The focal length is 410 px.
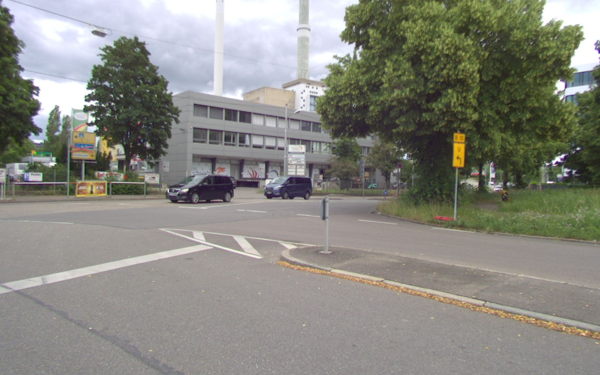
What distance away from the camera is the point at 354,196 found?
51.8m

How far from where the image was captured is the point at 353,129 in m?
22.5

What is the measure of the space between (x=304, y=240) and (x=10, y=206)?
16.3 metres

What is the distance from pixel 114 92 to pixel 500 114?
25018 millimetres

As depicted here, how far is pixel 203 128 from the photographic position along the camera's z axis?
55525 mm

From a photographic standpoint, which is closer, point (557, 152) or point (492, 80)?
point (492, 80)

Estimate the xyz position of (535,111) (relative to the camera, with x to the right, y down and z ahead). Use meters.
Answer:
(9.51, -3.00, 16.85)

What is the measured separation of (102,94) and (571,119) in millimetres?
27275

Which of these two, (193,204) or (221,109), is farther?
(221,109)

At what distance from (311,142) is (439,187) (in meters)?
51.1

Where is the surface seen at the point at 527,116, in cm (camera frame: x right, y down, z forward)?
(892, -274, 1638)

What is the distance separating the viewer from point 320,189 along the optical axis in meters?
46.9

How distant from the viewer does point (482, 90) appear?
17507 millimetres

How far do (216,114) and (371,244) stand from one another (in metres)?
50.4

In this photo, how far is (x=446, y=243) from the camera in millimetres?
10382

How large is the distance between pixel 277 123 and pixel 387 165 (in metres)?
18.1

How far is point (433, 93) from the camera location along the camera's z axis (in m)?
17.3

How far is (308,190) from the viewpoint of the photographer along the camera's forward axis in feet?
120

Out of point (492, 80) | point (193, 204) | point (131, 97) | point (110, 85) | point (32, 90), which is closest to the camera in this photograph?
point (492, 80)

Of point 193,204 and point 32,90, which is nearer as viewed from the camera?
point 193,204

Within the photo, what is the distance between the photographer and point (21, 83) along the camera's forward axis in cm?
2529

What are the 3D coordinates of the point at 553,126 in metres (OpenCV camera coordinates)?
(10.00, -2.34, 16.52)

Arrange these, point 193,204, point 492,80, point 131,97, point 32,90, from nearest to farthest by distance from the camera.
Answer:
point 492,80
point 193,204
point 32,90
point 131,97
